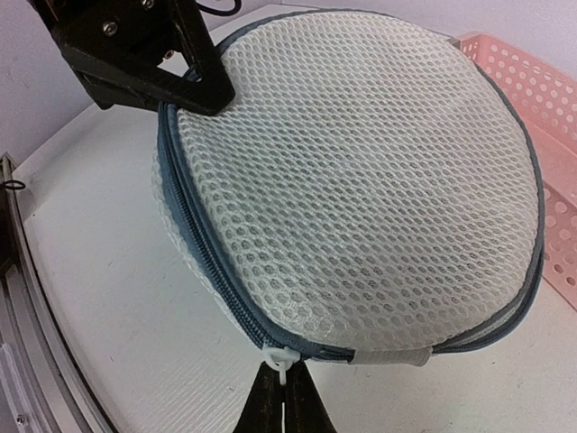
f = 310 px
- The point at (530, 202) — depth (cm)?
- Its depth is about 9.8 cm.
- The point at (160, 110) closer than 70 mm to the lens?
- no
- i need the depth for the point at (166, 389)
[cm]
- It's roughly 18.8 cm from the lens.
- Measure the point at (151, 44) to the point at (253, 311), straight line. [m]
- 0.133 m or so.
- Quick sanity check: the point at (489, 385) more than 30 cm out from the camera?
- no
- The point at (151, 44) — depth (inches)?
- Around 5.0 in.
